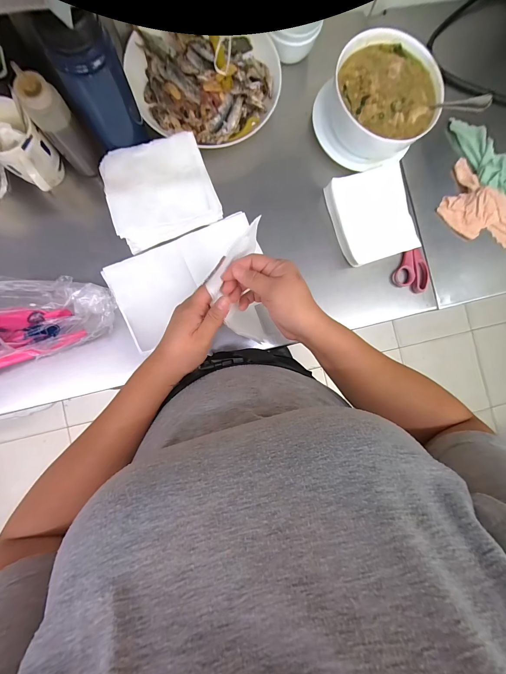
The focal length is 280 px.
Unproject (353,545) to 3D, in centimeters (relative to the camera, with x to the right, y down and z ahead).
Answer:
(5.1, 10.6, 14.4)

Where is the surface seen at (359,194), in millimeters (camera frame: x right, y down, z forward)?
(182, -243, 482)

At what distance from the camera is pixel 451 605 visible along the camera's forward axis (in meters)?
0.121

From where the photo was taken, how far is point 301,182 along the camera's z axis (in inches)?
20.74

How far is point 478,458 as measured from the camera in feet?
0.780

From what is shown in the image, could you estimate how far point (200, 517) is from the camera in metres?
0.159

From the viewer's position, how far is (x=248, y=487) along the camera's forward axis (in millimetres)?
169

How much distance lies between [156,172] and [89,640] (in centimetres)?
52.0

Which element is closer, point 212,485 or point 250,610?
point 250,610

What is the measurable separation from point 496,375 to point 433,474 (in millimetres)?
1693

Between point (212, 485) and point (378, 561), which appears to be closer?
point (378, 561)

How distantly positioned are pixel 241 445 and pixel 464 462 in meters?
0.196

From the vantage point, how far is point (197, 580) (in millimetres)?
141

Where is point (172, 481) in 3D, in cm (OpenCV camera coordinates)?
(-5.0, 9.0, 17.6)

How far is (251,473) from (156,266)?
1.295 ft

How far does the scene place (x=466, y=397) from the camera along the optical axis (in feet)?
4.751

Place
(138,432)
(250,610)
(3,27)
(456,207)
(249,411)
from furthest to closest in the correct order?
(456,207)
(3,27)
(138,432)
(249,411)
(250,610)

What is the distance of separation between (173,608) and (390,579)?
4.07 inches

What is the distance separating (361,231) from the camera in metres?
0.488

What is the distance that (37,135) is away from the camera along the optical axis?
15.82 inches

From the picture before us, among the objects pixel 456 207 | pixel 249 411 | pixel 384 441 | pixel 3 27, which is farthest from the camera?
pixel 456 207

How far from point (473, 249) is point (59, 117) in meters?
0.718

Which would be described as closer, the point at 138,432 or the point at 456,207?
the point at 138,432
